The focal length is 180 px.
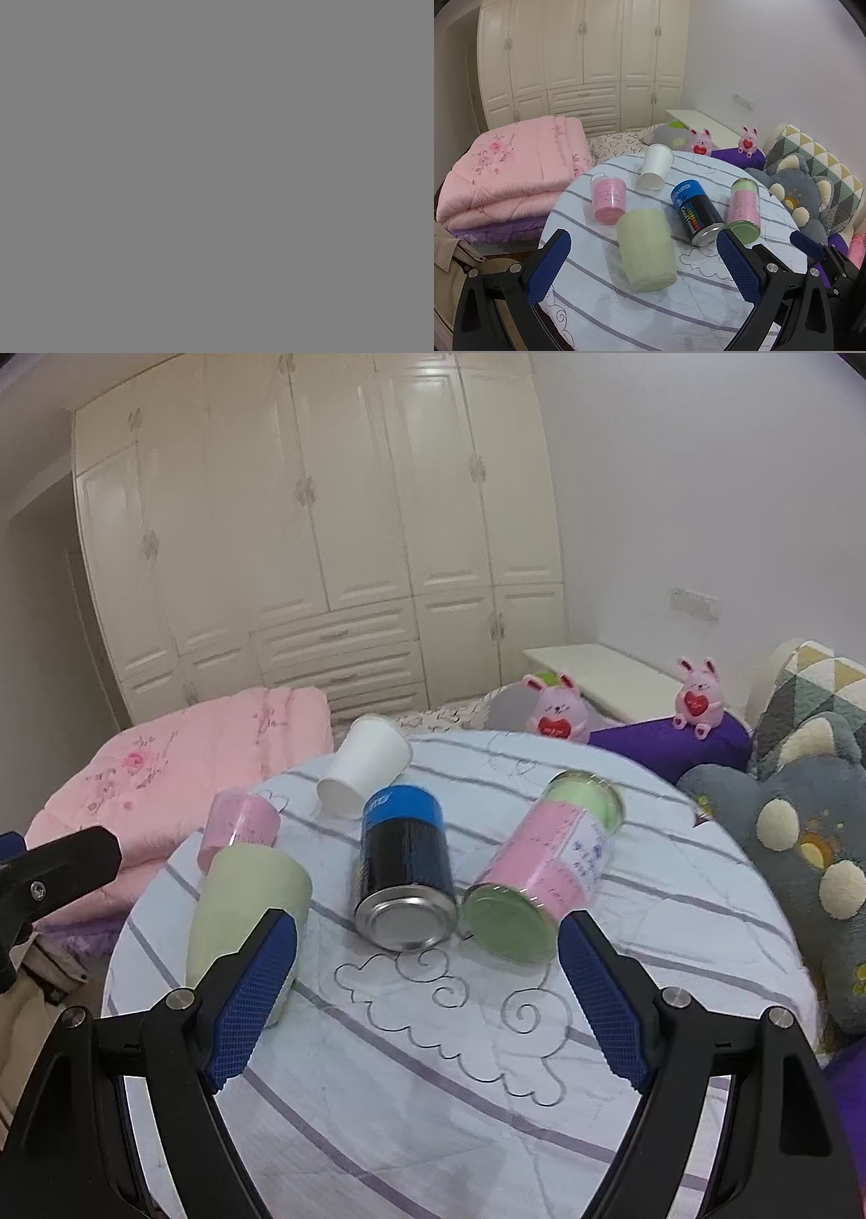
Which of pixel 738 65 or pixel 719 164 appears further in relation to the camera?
pixel 738 65

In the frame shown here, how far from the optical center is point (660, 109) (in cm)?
203.6

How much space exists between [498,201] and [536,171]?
0.770ft

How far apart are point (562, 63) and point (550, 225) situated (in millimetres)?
1719

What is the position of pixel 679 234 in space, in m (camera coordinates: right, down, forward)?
(0.052, 0.103, 0.295)

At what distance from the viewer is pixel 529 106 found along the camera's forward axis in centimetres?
141.8

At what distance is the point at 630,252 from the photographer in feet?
0.679

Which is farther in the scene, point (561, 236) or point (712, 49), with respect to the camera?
point (712, 49)

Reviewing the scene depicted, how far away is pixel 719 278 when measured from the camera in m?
0.226

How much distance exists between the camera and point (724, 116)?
4.859 ft

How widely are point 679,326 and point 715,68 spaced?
183.6 cm

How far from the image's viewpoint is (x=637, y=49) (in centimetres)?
151.0

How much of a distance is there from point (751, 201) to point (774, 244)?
0.375 ft

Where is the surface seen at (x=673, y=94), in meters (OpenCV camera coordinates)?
(0.290, -0.979, 1.972)

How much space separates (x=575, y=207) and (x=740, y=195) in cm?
32.0

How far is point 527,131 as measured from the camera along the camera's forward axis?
960mm

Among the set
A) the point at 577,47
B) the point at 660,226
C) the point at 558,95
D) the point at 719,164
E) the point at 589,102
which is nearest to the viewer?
the point at 660,226

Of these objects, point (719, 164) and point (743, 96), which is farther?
point (743, 96)

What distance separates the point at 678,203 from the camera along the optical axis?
307 millimetres

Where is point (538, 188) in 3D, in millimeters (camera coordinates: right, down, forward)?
(-462, 52, 629)

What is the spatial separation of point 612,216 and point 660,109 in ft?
6.433

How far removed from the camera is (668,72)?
1.785 m

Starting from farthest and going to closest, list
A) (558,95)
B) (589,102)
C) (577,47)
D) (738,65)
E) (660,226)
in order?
1. (589,102)
2. (558,95)
3. (577,47)
4. (738,65)
5. (660,226)
